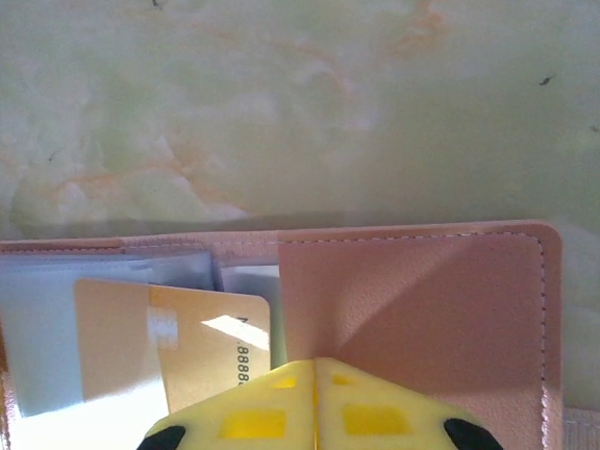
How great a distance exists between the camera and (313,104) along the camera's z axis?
93 mm

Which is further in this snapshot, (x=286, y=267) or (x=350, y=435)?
(x=286, y=267)

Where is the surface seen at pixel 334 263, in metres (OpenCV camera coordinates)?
(0.008, 0.009, 0.094)

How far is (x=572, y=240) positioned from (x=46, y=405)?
14.5cm

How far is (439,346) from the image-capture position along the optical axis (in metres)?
0.091

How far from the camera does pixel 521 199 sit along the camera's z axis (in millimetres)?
84

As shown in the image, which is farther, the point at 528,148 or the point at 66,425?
the point at 66,425

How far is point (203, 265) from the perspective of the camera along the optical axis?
0.338ft

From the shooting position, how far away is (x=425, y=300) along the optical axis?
0.296ft

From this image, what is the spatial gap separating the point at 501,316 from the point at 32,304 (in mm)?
124

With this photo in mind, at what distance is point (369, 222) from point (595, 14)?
0.059 m

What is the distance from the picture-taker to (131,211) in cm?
11.1

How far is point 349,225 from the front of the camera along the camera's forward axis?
95 mm

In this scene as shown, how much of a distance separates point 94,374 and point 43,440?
1.25 inches

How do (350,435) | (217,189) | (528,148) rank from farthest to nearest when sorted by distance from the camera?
(217,189), (528,148), (350,435)

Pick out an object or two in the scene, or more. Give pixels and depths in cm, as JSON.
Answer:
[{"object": "satiny golden credit card", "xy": [194, 349], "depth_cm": 10.4}, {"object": "matt leather-like card holder", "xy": [418, 313], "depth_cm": 9.1}]

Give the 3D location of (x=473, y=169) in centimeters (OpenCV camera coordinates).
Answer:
(3.7, -1.2, 8.5)

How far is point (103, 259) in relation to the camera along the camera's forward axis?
0.109 metres
